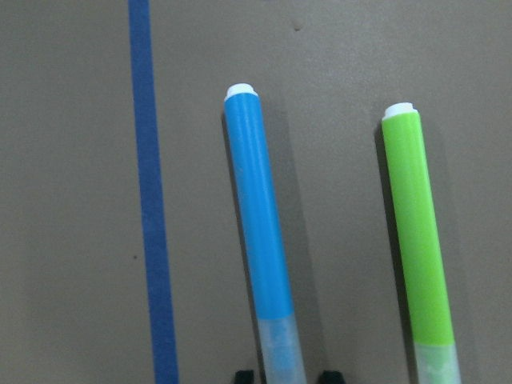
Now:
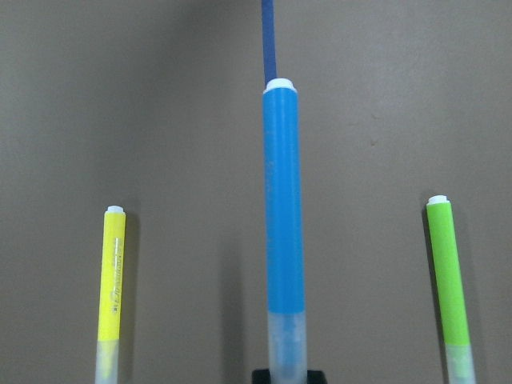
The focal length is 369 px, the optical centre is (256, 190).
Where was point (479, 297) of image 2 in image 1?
[464, 262]
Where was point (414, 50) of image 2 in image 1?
out of view
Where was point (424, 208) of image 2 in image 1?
[378, 126]
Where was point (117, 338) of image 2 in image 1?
out of view
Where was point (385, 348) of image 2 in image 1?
[318, 355]
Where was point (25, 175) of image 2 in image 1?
out of view
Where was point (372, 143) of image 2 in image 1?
[295, 28]
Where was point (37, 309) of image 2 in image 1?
out of view
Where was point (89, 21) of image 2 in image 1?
out of view
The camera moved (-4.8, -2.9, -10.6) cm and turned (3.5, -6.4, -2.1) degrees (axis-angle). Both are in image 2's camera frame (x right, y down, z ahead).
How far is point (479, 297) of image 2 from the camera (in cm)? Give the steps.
In image 1: (464, 262)
Lens distortion: small
Without the rotation = (464, 262) rotated by (-3.5, 6.4, 2.1) degrees = (522, 301)
Parallax in x = 522 − 479 = 43 px
Pixels from centre = 522 − 256 = 266 px
Depth = (focal length × move right − pixels from centre × move ahead) / parallax = (369 × (-4.8) − 266 × (-10.6)) / 43 = (-1771.2 − (-2819.6)) / 43 = 1048.4 / 43 = 24.4 cm
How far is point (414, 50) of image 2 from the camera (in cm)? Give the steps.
In image 1: out of view, so can't triangulate
Depth ≈ 29.1 cm
